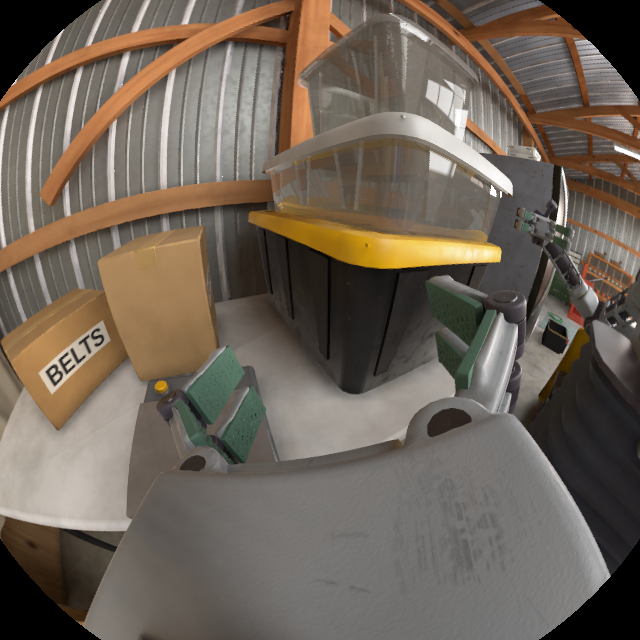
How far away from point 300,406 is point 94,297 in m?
0.560

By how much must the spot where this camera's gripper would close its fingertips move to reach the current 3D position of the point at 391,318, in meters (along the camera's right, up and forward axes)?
(0.102, 0.022, 0.223)

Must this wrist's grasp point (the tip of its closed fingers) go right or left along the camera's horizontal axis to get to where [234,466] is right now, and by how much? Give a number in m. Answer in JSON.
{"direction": "left", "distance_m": 0.029}

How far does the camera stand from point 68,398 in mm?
286

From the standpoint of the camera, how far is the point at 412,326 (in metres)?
0.411

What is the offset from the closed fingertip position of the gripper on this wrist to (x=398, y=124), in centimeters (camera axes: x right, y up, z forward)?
(7.8, 23.7, 5.9)

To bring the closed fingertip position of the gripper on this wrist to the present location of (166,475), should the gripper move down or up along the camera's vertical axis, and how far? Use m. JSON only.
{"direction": "down", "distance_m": 0.017}

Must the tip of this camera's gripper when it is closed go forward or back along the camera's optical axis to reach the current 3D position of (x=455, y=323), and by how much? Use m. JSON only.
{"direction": "back", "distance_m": 0.039}

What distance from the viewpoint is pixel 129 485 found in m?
0.185

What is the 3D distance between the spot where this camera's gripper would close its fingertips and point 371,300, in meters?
0.210

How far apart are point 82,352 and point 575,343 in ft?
7.282

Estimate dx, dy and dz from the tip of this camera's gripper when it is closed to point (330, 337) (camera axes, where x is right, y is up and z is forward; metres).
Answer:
(0.011, -0.014, 0.312)

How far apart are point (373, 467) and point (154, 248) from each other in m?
0.459

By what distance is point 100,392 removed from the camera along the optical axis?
374mm

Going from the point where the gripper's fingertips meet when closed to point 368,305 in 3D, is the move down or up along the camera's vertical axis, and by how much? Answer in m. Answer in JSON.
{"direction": "up", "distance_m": 0.040}

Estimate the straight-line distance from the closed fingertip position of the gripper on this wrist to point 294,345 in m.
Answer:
0.492

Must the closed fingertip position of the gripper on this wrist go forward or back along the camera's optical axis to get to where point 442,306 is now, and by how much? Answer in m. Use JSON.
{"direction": "back", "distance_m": 0.031}

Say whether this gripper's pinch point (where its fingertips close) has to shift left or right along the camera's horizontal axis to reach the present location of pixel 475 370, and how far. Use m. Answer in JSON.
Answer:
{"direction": "right", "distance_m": 0.026}

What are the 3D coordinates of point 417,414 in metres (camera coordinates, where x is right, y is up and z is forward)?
(0.018, -0.018, 0.039)

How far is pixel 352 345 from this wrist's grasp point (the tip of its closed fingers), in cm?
26.1
